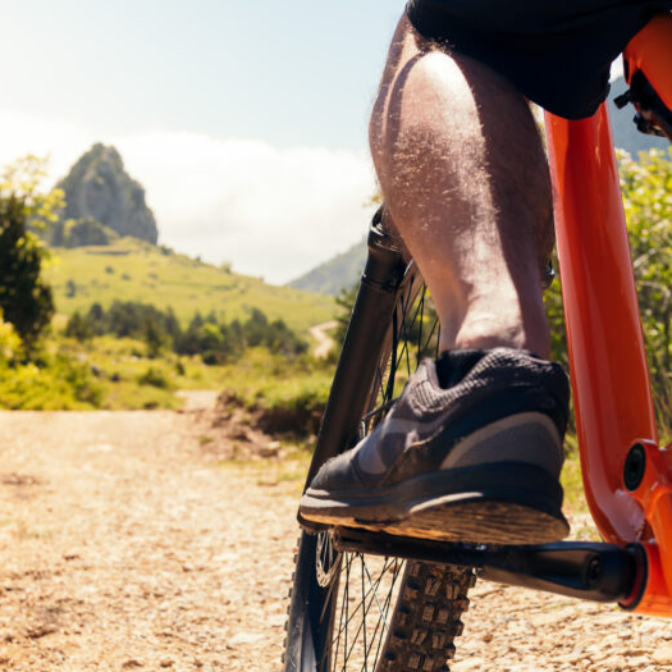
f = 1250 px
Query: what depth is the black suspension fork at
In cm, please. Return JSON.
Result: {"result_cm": 136.1}
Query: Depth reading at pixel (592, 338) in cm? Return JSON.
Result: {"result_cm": 106.9}
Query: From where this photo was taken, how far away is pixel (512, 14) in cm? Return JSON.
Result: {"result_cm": 96.2}
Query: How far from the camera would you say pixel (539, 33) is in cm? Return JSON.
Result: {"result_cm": 97.7}
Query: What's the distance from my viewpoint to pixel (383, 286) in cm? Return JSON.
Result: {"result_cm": 132.3}
